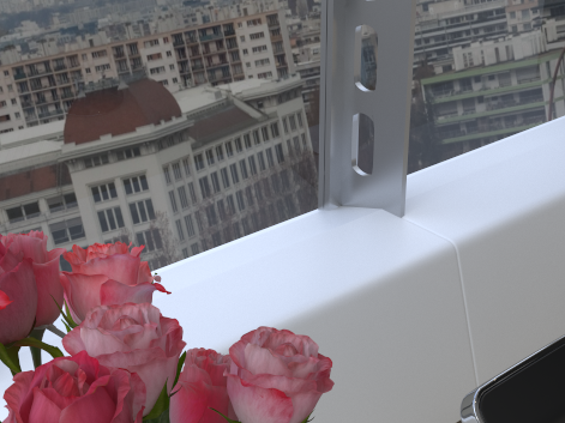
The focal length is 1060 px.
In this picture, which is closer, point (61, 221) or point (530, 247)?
point (61, 221)

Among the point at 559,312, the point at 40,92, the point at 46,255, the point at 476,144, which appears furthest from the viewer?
the point at 476,144

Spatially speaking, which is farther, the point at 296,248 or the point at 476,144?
the point at 476,144

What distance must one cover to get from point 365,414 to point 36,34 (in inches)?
55.8

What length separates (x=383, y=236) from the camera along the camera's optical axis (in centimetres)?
339

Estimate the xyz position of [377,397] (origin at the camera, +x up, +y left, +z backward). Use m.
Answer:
(-0.56, -0.29, -3.18)

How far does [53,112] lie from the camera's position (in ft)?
9.43

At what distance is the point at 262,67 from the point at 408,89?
0.46m

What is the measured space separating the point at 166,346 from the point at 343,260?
272cm

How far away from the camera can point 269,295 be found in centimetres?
305

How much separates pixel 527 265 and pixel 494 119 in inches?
33.0

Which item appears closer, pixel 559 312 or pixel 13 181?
pixel 13 181

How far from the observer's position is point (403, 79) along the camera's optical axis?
3.33m

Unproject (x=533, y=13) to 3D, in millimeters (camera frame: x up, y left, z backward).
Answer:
(779, -988, -4173)

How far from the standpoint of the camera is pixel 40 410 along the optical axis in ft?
1.50

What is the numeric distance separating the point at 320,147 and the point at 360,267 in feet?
1.85

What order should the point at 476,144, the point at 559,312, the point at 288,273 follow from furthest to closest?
the point at 476,144, the point at 559,312, the point at 288,273

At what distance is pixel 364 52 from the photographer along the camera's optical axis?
3598mm

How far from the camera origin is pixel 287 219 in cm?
361

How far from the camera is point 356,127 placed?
3.59 m

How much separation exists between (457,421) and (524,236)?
67cm

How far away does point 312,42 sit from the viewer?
3.42 meters

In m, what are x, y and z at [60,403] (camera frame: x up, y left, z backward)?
(-0.08, 0.09, -0.46)
